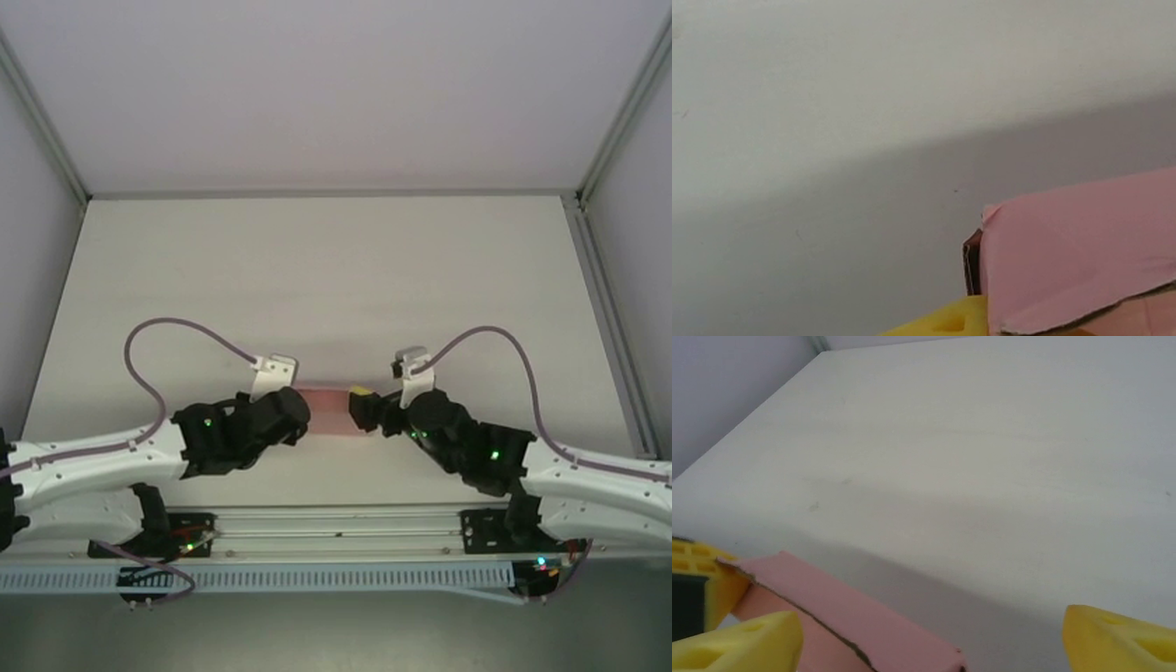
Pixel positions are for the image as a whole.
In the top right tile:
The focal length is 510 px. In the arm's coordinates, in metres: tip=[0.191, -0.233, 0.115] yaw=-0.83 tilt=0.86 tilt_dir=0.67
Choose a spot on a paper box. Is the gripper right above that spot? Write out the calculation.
Paper box: at (1163, 245)
Going straight down, the gripper lands at: (1001, 328)
Offset right in the image ≈ 0.026 m
Offset up in the image ≈ 0.013 m
Image right, in the arm's axes = (cos(yaw), sin(yaw)) = (cos(-0.83), sin(-0.83)) = (0.675, -0.738)
Image up, in the arm's axes = (-sin(yaw), cos(yaw)) = (0.738, 0.675)
Move = offset right * image right + offset up * image up = 0.026 * (0.675, -0.738) + 0.013 * (0.738, 0.675) = (0.027, -0.010) m
Target = tip + move = (0.191, -0.233) + (0.027, -0.010) = (0.218, -0.243) m
Distance to move = sqrt(0.027^2 + (-0.010)^2) = 0.029 m
Lined up (within 0.02 m)? 0.029 >= 0.02, so no
